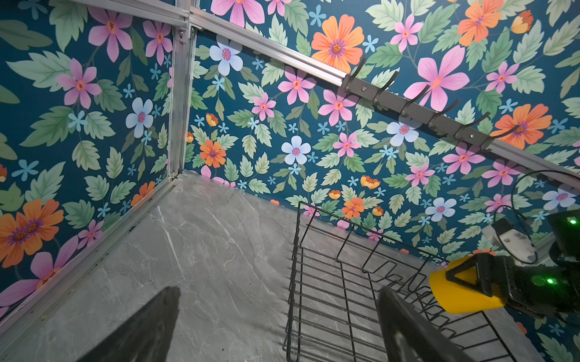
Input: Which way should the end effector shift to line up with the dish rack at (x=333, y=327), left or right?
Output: right
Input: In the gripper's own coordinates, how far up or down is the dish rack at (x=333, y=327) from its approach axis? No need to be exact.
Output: down 14 in
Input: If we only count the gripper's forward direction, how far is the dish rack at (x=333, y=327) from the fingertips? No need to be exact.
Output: ~7 in
